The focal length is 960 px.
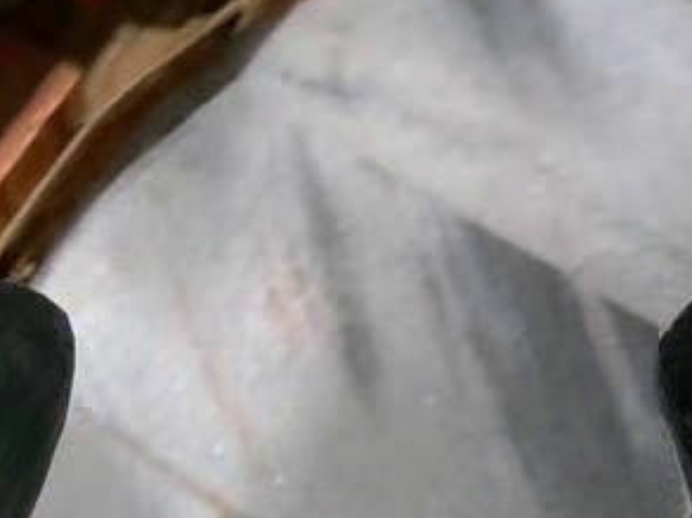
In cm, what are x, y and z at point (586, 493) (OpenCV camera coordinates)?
(18.3, 17.9, 74.1)

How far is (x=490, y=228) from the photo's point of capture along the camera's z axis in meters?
0.810

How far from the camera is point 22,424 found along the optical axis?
0.282ft

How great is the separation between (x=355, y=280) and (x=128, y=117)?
0.743 feet

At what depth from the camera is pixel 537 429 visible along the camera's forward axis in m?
0.754

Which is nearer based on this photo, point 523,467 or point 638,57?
point 523,467

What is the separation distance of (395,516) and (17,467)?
0.659m

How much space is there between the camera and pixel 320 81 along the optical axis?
33.02 inches

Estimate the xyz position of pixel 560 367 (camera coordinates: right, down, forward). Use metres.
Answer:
(0.170, 0.087, 0.775)

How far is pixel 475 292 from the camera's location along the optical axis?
0.788m

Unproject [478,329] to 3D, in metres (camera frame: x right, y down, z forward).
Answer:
(0.105, 0.057, 0.777)

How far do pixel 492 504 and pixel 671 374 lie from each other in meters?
0.656

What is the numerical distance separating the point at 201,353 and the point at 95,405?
0.296 feet

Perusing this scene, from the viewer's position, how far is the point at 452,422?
2.454ft

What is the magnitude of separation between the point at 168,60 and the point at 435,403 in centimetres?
34.0

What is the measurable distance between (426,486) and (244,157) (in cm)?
30.5

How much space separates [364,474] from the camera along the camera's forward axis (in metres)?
0.726

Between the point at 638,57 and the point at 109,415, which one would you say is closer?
the point at 109,415

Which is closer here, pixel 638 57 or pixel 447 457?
pixel 447 457

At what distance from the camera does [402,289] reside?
2.563 ft

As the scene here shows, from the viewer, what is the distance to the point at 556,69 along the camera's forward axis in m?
0.873
